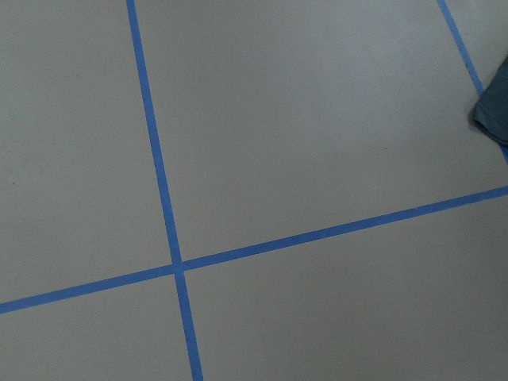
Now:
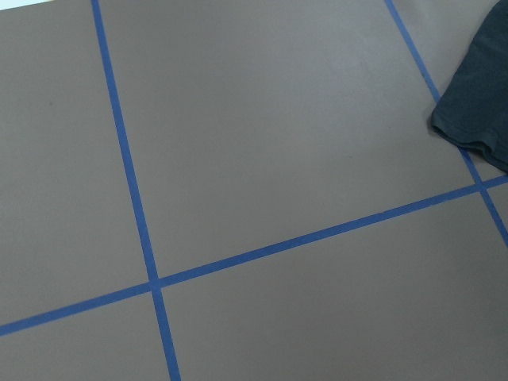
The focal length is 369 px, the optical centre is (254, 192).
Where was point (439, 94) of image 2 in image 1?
[482, 86]
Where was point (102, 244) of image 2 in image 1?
[126, 223]
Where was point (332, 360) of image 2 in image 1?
[355, 356]
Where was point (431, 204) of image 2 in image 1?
[467, 202]
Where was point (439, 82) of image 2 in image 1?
[483, 74]
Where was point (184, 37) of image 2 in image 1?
[218, 13]
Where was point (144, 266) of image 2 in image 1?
[168, 248]
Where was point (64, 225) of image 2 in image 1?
[88, 201]
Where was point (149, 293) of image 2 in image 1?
[172, 275]
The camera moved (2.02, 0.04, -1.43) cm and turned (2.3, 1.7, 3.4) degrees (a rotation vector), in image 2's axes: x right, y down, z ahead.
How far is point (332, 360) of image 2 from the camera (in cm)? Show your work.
Same point in image 1: (355, 356)
Lens distortion: small
Without the rotation = (355, 356) rotated by (-2.3, -1.7, -3.4) degrees = (355, 367)
Shift in x = 355 - 332 = 23 px
Pixels from centre = 355 - 254 = 101 px
Depth = (focal length × move right - pixels from centre × move ahead) / shift = (369 × 2.02 - 101 × (-1.43)) / 23 = (745.38 - (-144.43)) / 23 = 889.81 / 23 = 38.7 cm
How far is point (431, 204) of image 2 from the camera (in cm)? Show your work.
Same point in image 1: (467, 202)
Lens distortion: small
Without the rotation = (467, 202) rotated by (-2.3, -1.7, -3.4) degrees = (454, 204)
Shift in x = 454 - 431 = 23 px
Pixels from centre = 454 - 254 = 200 px
Depth = (focal length × move right - pixels from centre × move ahead) / shift = (369 × 2.02 - 200 × (-1.43)) / 23 = (745.38 - (-286)) / 23 = 1031.38 / 23 = 44.8 cm
